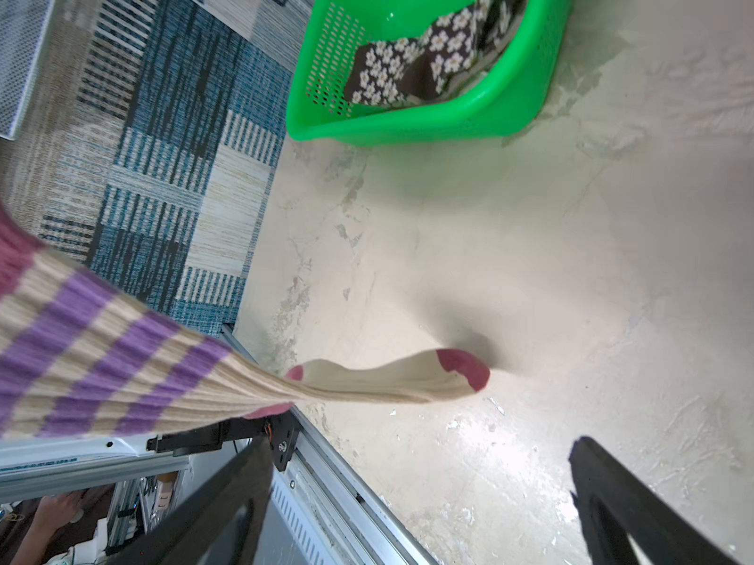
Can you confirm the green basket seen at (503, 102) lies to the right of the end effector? Yep
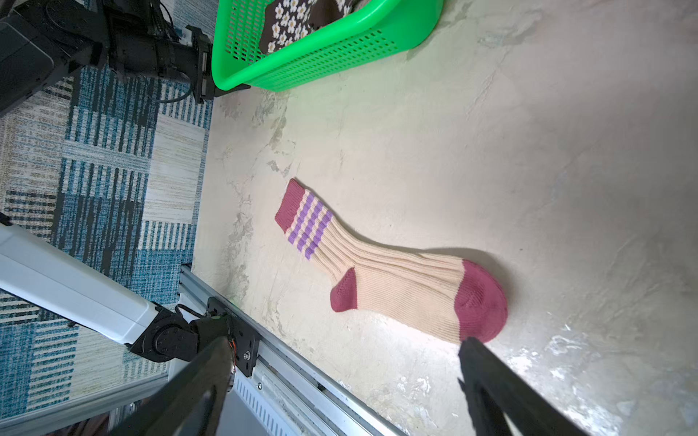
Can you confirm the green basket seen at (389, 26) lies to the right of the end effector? Yep
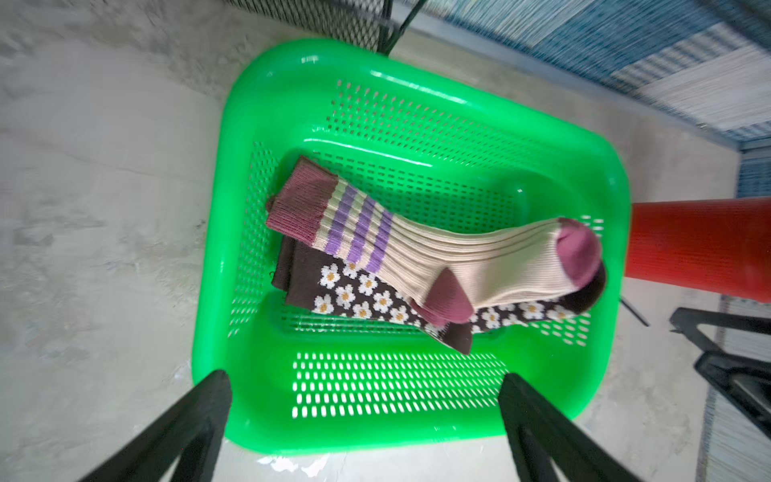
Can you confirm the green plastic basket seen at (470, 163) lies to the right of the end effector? Yep
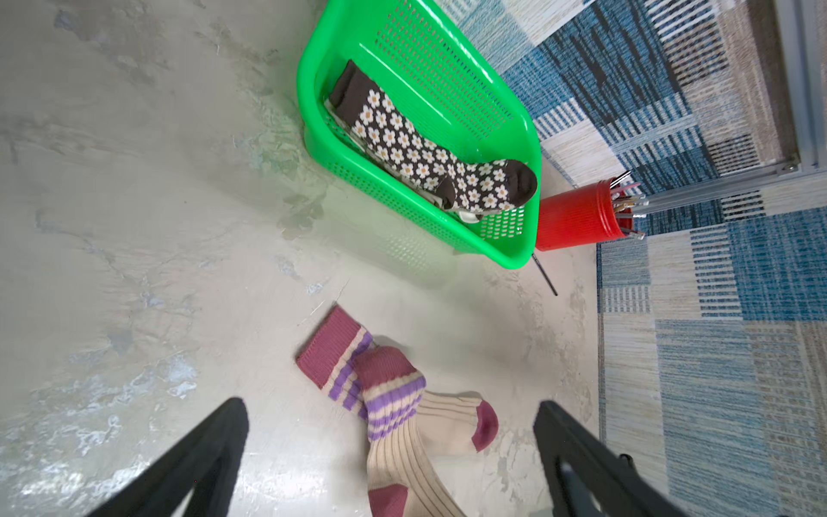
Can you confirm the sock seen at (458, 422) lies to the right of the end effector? Yep
